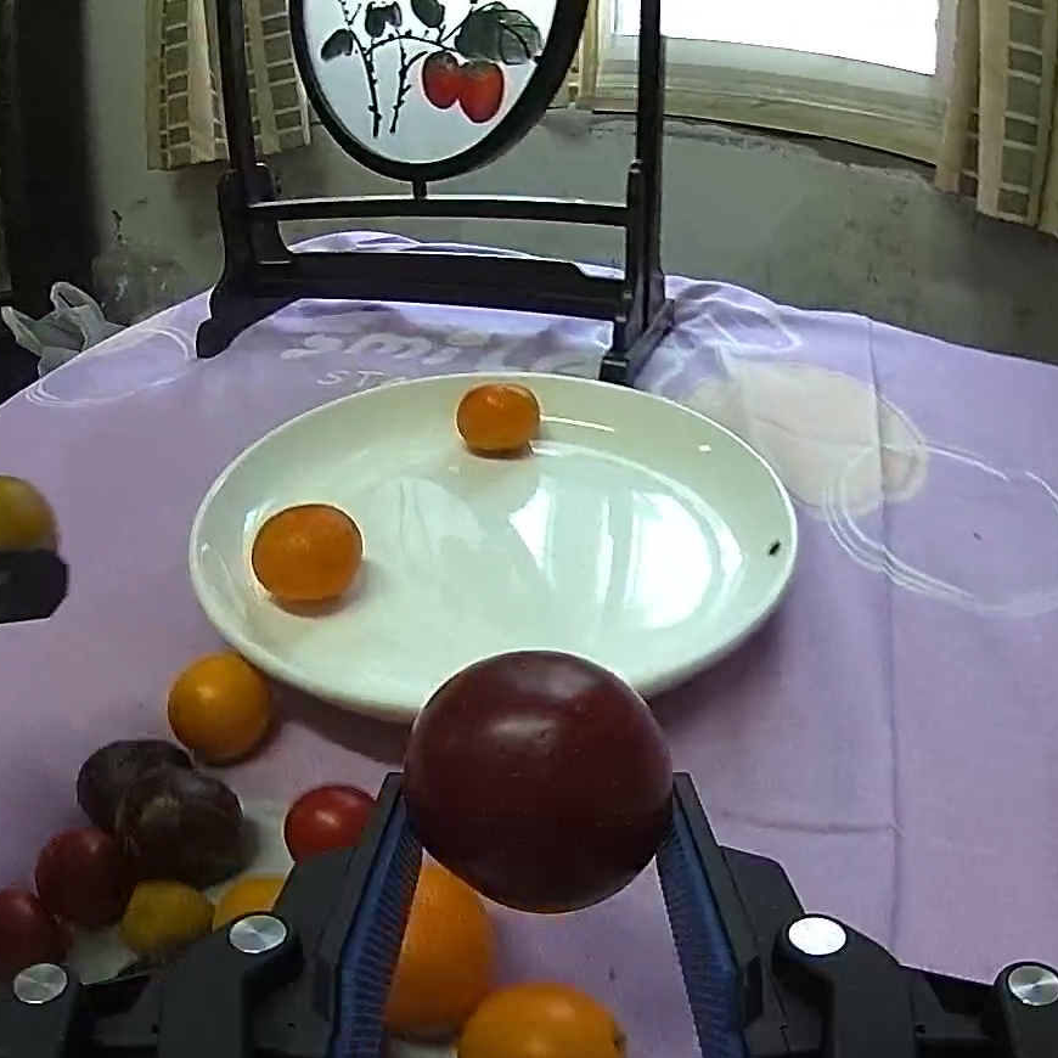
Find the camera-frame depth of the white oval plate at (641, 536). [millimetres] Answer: 333
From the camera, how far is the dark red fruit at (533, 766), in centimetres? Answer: 9.6
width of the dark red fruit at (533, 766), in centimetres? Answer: 3.8
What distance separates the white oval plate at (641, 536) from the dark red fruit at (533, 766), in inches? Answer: 9.7
